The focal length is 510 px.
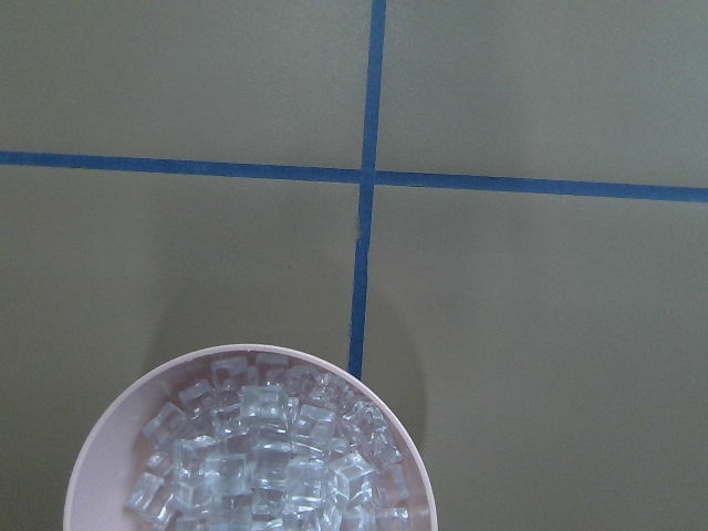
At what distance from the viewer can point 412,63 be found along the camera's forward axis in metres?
0.370

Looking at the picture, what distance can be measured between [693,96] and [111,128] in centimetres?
42.1

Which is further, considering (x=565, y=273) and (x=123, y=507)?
(x=565, y=273)

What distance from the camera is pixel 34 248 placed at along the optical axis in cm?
37.7

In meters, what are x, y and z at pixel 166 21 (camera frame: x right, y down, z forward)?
(-0.139, -0.179, 0.377)

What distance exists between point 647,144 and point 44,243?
443mm

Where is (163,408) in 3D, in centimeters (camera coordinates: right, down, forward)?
(-12.1, 9.1, 32.1)

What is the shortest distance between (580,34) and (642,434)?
11.34 inches

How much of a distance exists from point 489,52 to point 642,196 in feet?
0.491

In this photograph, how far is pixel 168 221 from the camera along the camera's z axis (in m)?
0.374

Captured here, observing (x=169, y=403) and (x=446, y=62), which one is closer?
(x=169, y=403)

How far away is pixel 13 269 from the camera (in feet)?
1.240

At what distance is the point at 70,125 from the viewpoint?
0.378m

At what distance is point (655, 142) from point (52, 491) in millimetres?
504

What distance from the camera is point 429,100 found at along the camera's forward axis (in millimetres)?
369

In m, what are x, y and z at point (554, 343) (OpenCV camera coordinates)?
(0.142, 0.057, 0.364)

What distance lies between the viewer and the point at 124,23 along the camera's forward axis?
0.378 m

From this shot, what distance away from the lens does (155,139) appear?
37.6cm

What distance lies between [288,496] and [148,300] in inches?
6.77

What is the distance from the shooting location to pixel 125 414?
288 millimetres

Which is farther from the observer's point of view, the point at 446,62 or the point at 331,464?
the point at 446,62
